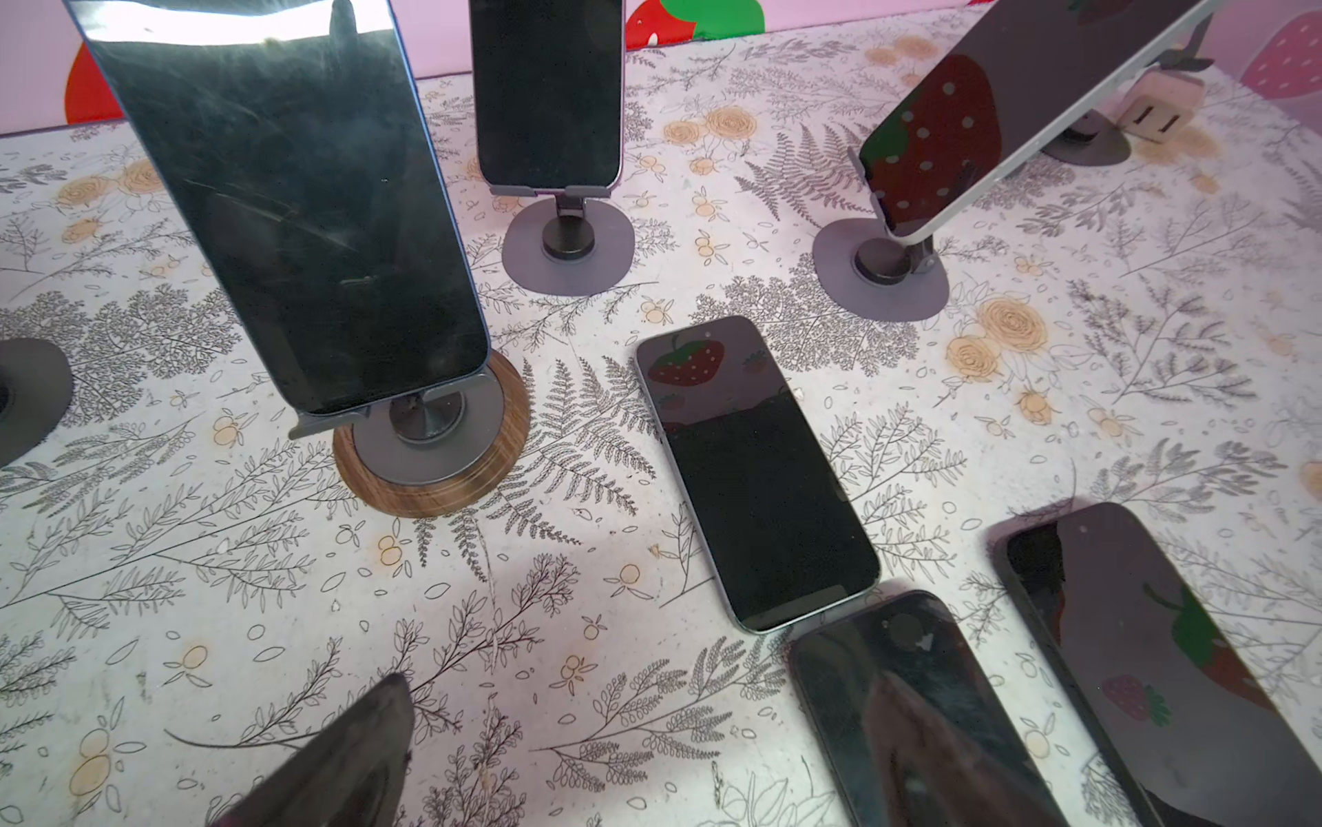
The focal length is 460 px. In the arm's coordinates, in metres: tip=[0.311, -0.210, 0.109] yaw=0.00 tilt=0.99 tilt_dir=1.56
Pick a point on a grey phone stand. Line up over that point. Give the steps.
Grey phone stand: at (567, 251)
Where the gripper would land: (632, 711)
Offset right in the picture: about -0.042 m
Offset up in the picture: about 0.230 m
Picture right, in the arm's axes = (cos(yaw), sin(yaw)) = (cos(0.00), sin(0.00)) = (1.000, 0.000)
Picture up, in the arm's axes = (-sin(yaw), cos(yaw)) = (0.000, 1.000)
Move = offset right * picture right + offset up * picture up = -0.042 * (1.000, 0.000) + 0.230 * (0.000, 1.000) = (-0.042, 0.230) m
New position = tip + move = (0.311, -0.210) + (-0.042, 0.230) = (0.269, 0.020) m
Length of the move = sqrt((-0.042)^2 + 0.230^2) = 0.234 m
Lined up to begin with (within 0.02 m)? 0.234 >= 0.02, so no
